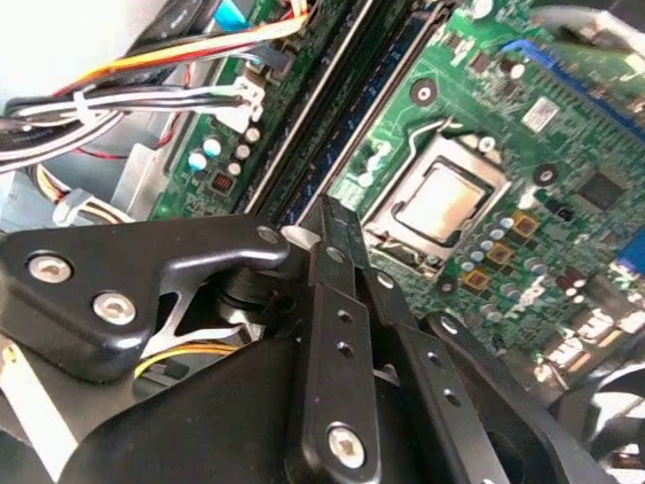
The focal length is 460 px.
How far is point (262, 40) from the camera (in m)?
0.151
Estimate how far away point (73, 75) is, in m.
0.205
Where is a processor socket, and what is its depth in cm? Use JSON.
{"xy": [448, 188], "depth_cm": 21.5}
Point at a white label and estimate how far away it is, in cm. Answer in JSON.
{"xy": [544, 109], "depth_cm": 20.2}
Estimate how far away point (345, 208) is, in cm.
16.5
